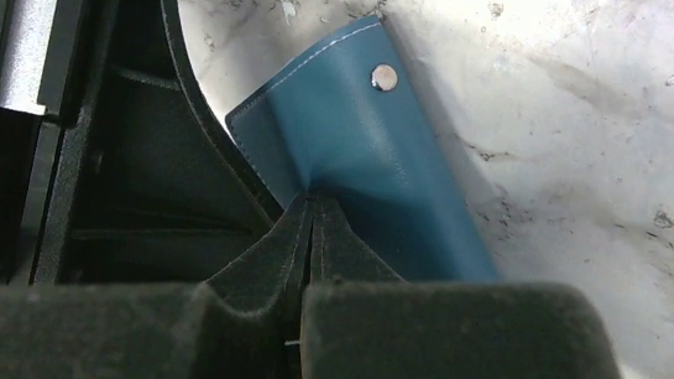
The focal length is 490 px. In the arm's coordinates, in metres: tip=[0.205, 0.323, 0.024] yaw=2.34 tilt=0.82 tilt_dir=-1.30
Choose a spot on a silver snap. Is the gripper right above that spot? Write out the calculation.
Silver snap: at (382, 76)
Spot straight below the gripper: (357, 178)
Error right in the image ≈ 0.020 m
Error up in the image ≈ 0.046 m
Image right, in the arm's axes = (cos(yaw), sin(yaw)) = (cos(2.34), sin(2.34)) = (-0.696, 0.718)
Image up, in the arm's axes = (-sin(yaw), cos(yaw)) = (-0.718, -0.696)
Move = error right × image right + error up × image up = 0.020 × (-0.696, 0.718) + 0.046 × (-0.718, -0.696) = (-0.047, -0.018) m
Goal = tip + move = (0.205, 0.323) + (-0.047, -0.018) = (0.158, 0.305) m
Length of the move = √((-0.047)² + (-0.018)²) = 0.050 m
Lined up (within 0.02 m)? 0.050 ≥ 0.02, so no
